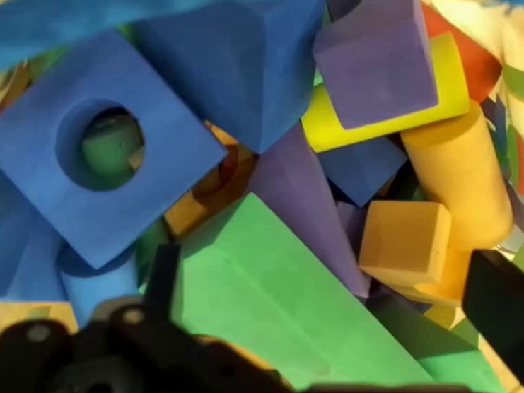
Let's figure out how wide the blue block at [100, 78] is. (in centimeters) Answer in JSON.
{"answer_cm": 7.5}
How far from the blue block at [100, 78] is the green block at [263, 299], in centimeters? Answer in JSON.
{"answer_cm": 11.7}
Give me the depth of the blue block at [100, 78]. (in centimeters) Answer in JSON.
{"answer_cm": 22.2}
